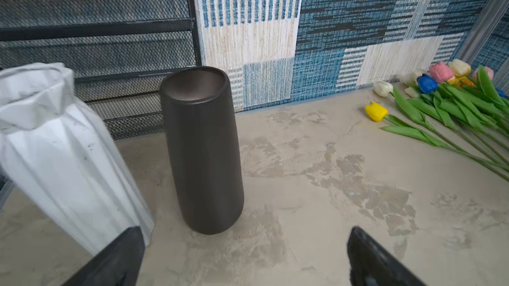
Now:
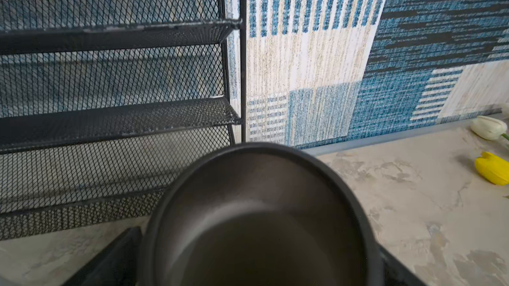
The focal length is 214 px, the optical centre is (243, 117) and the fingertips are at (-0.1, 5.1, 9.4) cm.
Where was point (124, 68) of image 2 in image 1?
[127, 48]
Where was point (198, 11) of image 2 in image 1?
[176, 10]
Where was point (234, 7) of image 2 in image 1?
[200, 6]
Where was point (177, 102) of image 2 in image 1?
[164, 70]
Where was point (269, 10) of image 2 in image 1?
[223, 8]
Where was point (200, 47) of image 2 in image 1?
[178, 33]
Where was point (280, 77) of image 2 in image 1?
[236, 54]
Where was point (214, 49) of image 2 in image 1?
[188, 34]
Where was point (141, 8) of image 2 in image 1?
[140, 8]
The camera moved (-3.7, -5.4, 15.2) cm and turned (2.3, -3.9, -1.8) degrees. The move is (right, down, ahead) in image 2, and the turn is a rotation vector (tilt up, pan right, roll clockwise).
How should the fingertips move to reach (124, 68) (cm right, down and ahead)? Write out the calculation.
In image 1: (127, 48)
Lens distortion: small
Without the rotation = (127, 48) rotated by (-2.3, 3.9, 1.8) degrees = (148, 56)
Shift in x = 148 - 124 = 24 px
Pixels from centre = 148 - 243 = -95 px
Depth = (focal length × move right - pixels from centre × move ahead) / shift = (214 × (-3.7) - (-95) × 15.2) / 24 = (-791.8 - (-1444)) / 24 = 652.2 / 24 = 27.2 cm
Right of the camera ≈ -15.0 cm
Down from the camera ≈ -5.7 cm
From the fingertips = (right, down, depth) - fingertips = (-15.0, -5.7, 27.2) - (-0.1, 5.1, 9.4) = (-14.9, -10.8, 17.8) cm
Would closing now pinch that exact spot? no
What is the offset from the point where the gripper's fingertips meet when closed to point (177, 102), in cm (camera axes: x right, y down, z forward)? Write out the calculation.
In image 1: (164, 70)
Lens distortion: small, but non-square pixels can throw off triangulation
Estimated depth ≈ 27.4 cm
Right of the camera = (x - centre x) × depth / focal length = (177 - 243) × 27.4 / 214 = -8.5 cm
Down from the camera = (y - centre y) × depth / focal length = (102 - 117) × 27.4 / 214 = -1.9 cm
From the fingertips = (right, down, depth) - fingertips = (-8.5, -1.9, 27.4) - (-0.1, 5.1, 9.4) = (-8.4, -7.0, 18.0) cm
Would closing now pinch that exact spot? no
